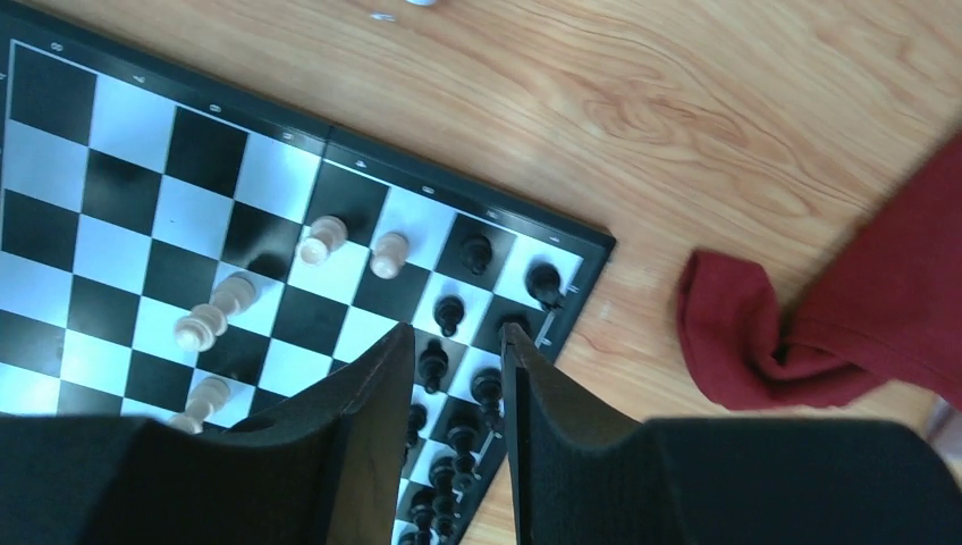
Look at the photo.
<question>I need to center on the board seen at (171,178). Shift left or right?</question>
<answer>I'd say left.</answer>
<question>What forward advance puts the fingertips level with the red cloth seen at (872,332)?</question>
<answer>About 4.0 cm, forward only.</answer>
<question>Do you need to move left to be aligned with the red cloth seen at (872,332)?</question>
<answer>no</answer>
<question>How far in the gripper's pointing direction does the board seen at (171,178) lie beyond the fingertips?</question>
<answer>Something like 8.9 cm.</answer>
